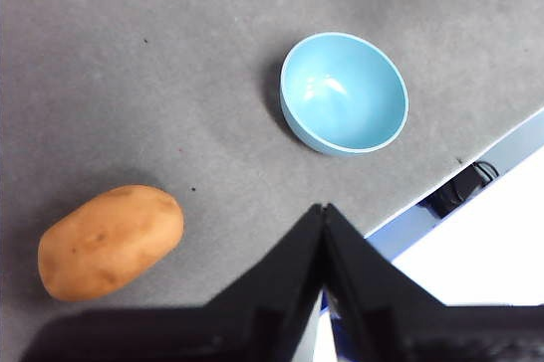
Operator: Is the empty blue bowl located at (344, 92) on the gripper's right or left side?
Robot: right
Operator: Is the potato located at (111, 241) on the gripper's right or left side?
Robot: left
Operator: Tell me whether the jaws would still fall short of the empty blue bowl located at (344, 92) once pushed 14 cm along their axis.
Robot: yes
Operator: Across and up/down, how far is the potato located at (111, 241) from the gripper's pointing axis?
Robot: 5.4 in left, then 4.0 in down
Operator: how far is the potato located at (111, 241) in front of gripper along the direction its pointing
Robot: 5.7 in
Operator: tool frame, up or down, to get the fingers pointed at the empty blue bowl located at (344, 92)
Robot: down
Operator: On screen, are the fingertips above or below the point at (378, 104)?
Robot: below
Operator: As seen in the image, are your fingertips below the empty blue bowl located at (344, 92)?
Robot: yes
